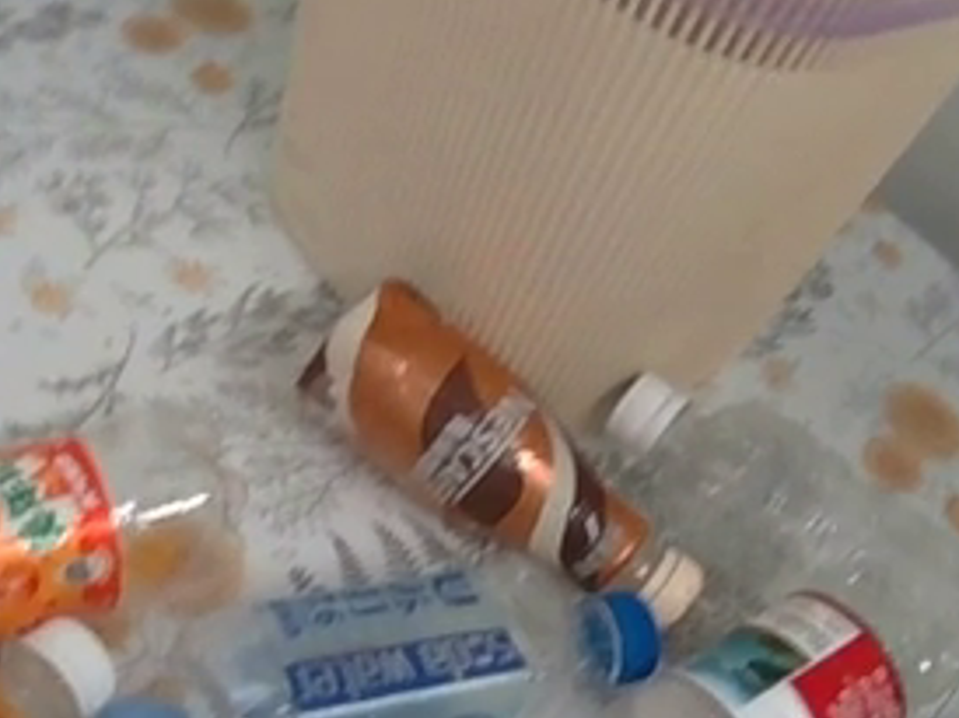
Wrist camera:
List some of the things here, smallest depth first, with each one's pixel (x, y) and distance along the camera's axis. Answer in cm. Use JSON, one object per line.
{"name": "clear bottle white cap", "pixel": [75, 653], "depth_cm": 39.8}
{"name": "clear bottle blue cap", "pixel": [621, 635], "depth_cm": 46.4}
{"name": "clear bottle white cap", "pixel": [673, 583], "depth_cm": 50.4}
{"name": "clear bottle white cap", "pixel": [642, 415], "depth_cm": 53.6}

